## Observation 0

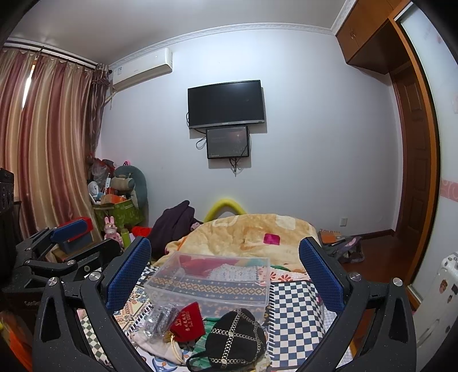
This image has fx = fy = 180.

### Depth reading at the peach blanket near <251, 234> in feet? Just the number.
2.9

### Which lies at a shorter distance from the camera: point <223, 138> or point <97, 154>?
point <223, 138>

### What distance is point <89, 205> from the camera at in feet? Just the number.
5.0

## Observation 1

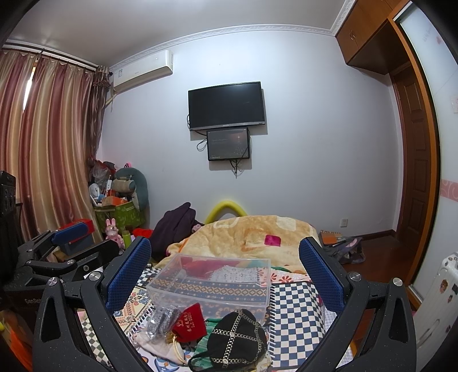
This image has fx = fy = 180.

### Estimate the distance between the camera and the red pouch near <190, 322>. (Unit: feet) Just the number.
0.8

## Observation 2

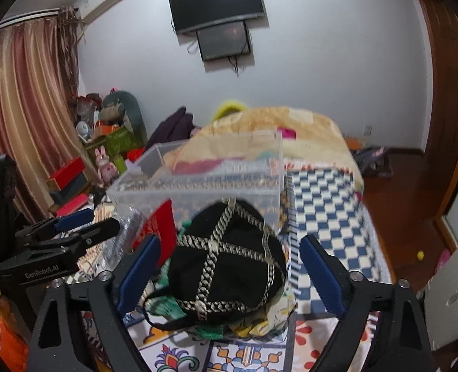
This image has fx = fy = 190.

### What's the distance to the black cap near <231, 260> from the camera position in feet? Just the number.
0.4

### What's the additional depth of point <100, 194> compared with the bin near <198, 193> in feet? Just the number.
1.7

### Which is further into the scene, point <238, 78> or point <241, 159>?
point <238, 78>

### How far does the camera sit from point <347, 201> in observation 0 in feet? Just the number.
5.1

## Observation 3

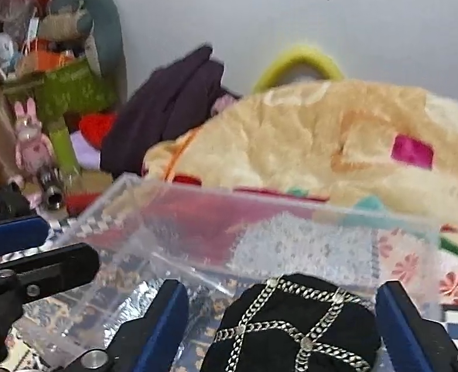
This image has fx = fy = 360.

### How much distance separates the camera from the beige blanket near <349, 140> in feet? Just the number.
2.2

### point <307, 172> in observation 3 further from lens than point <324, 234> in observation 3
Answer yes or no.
Yes.

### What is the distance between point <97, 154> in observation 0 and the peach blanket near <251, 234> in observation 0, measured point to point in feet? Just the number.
7.3

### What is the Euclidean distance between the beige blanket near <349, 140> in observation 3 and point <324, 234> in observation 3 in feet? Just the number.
1.6

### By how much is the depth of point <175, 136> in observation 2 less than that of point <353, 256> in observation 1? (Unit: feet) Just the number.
1.0

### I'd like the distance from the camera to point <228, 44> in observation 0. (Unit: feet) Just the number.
4.8

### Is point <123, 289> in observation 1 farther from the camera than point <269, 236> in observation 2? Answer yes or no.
No.

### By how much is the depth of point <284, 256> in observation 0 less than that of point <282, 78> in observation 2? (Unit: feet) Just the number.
2.0

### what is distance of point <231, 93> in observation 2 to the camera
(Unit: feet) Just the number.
4.8

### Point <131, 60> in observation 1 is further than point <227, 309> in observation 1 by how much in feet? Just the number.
4.5

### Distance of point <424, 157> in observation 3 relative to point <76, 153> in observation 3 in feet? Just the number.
3.3

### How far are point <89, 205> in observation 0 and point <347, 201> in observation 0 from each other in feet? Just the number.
9.1

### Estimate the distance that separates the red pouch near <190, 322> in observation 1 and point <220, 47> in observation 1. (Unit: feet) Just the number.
7.2

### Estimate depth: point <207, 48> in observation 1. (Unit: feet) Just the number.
5.0

